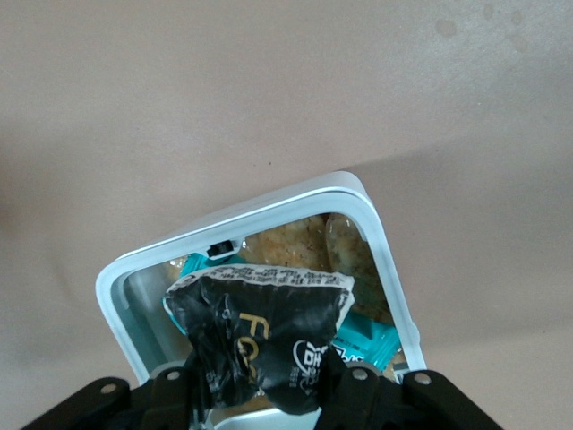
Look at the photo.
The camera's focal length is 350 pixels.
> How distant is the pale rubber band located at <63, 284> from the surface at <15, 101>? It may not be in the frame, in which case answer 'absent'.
absent
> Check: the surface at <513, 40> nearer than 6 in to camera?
no
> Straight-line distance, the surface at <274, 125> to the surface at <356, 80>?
approximately 2.6 in
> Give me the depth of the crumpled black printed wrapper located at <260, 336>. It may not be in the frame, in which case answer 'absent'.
approximately 4.6 in
